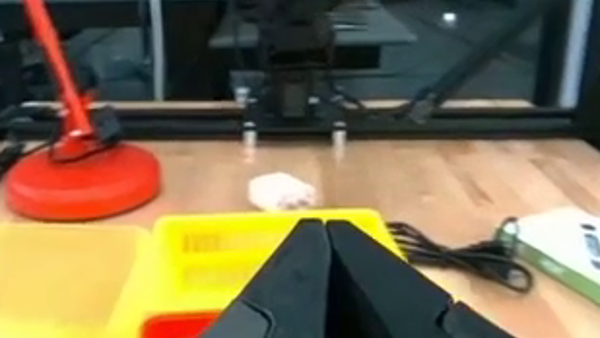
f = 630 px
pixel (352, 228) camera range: 101mm
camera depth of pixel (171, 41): 1061mm
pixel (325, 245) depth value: 92mm
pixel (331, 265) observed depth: 87mm
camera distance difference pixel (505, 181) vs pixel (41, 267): 256mm
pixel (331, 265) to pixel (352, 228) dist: 15mm
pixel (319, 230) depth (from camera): 99mm
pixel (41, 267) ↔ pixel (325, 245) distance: 353mm
